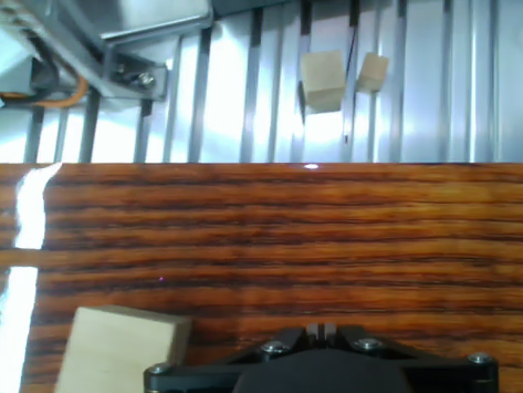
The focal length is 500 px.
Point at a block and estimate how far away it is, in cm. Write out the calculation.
Location: (321, 64)
Endpoints: (321, 53), (327, 111)
Size in the image = sqrt((327 - 321)^2 + (111 - 53)^2) = 58 px
Physical size: about 4.6 cm
Depth = focal length * physical size / size in the image = 500 * 4.6 / 58 = 39.7 cm
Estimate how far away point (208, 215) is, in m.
0.383
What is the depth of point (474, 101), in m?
0.418
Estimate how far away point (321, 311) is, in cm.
37.8
